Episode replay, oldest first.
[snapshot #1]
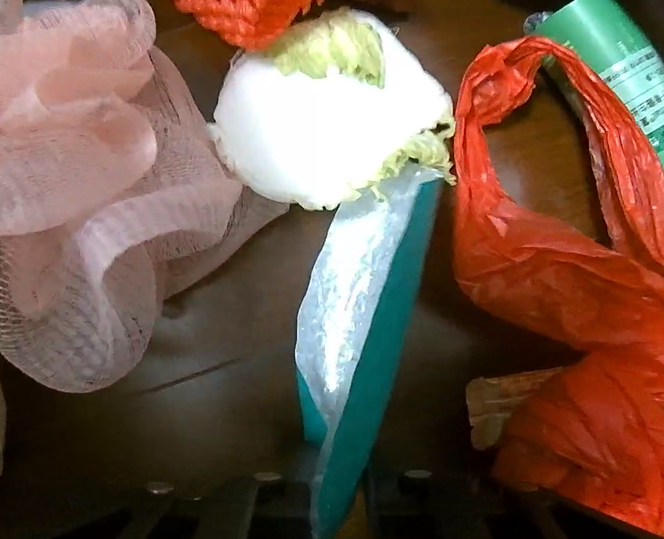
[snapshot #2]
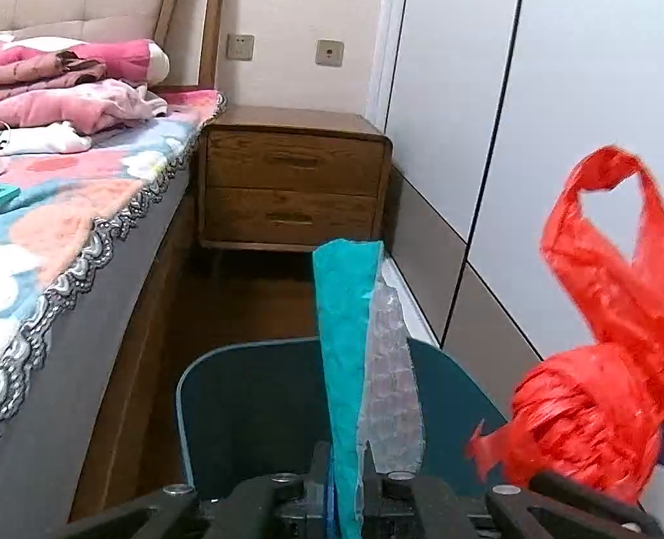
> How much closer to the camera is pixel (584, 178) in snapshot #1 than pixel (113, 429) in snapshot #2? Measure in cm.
29.4
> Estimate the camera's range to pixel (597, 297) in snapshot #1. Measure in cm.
13.5
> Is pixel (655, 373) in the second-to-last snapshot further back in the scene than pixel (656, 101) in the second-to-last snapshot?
No
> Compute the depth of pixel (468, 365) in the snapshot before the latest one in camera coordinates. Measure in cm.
17.9
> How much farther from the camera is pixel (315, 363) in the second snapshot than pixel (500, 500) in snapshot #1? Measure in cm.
30.3
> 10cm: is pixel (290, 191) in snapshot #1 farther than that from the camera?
Yes
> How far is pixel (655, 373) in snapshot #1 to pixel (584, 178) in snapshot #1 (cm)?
9.8
